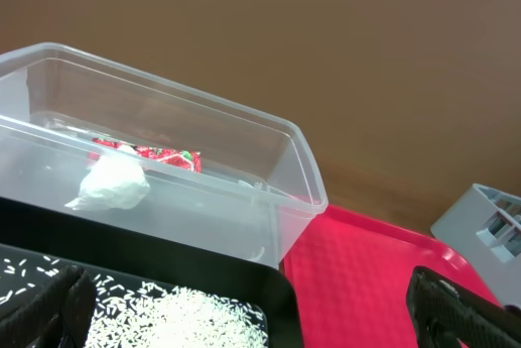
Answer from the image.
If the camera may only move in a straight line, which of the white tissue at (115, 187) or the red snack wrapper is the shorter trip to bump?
the white tissue

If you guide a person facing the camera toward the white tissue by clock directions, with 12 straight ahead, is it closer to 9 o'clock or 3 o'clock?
3 o'clock

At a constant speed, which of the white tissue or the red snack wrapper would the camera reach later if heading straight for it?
the red snack wrapper

